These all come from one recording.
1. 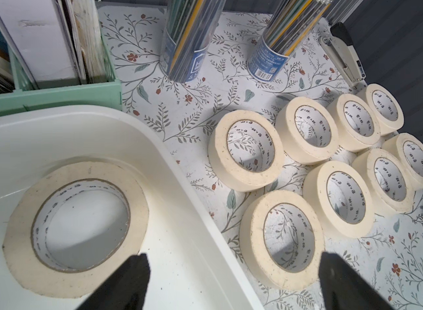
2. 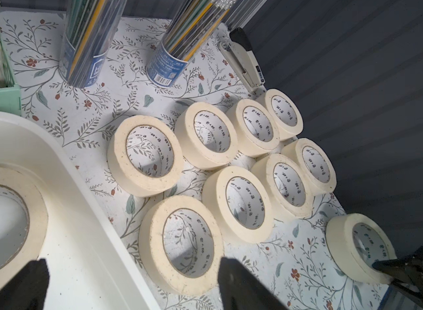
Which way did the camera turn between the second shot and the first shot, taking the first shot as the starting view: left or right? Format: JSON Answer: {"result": "right"}
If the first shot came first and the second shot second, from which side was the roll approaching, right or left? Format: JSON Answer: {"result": "right"}
